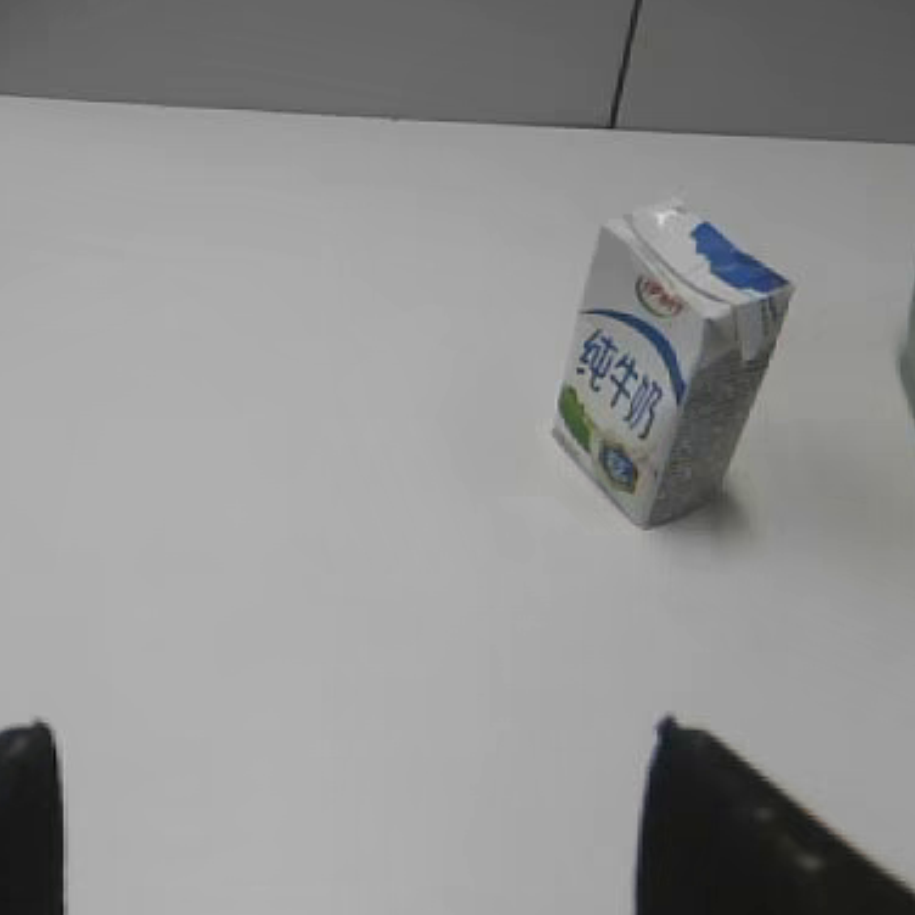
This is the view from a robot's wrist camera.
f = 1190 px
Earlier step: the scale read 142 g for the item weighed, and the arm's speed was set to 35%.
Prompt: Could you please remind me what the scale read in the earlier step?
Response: The scale read 142 g.

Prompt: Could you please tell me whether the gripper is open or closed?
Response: The gripper is open.

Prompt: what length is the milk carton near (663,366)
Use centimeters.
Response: Around 12 cm

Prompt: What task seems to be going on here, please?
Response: Probably reaching to pick up a milk carton.

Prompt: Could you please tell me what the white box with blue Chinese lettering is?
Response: It is a carton of pure milk.

